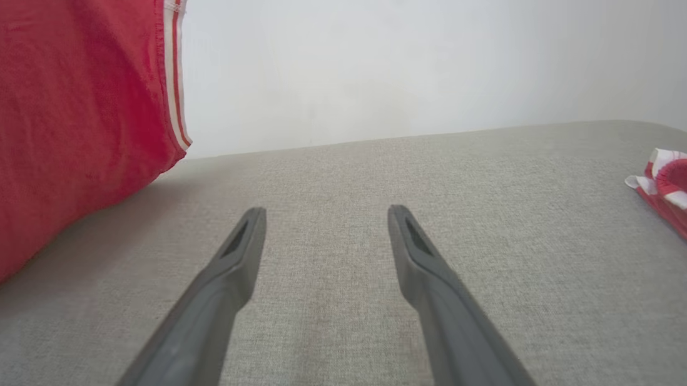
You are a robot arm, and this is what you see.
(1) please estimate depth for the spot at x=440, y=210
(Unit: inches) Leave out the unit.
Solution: 9.8
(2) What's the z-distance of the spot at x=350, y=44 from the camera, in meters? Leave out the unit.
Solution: 0.512
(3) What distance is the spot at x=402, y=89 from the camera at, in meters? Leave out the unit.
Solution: 0.540
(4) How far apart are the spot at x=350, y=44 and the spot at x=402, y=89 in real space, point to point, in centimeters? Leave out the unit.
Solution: 11.5
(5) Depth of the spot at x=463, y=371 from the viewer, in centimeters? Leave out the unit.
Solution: 5.8
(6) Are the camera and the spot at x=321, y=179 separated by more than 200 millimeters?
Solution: yes
